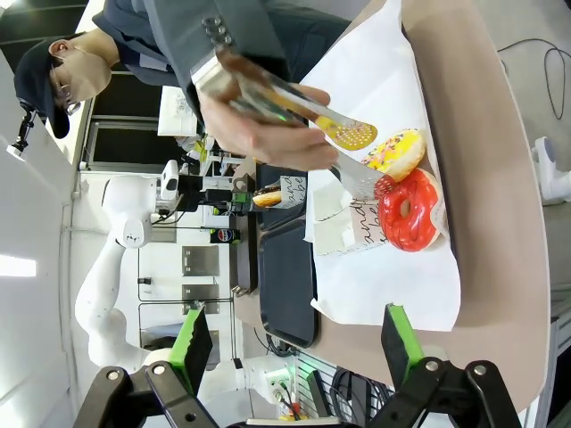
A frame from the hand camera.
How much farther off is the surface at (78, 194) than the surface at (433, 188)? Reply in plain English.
Something like 11.0 ft.
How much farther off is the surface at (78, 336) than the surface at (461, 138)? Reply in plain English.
Something like 9.7 ft.
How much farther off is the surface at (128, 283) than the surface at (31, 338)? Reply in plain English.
Something like 4.3 ft.
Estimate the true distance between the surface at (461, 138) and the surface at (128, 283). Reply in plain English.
I get 13.4 ft.
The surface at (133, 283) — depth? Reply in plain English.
It's 12.1 ft away.
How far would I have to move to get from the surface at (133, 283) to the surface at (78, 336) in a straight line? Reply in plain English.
It comes to 3.4 ft.
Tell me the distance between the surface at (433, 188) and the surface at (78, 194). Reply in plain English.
~14.5 ft
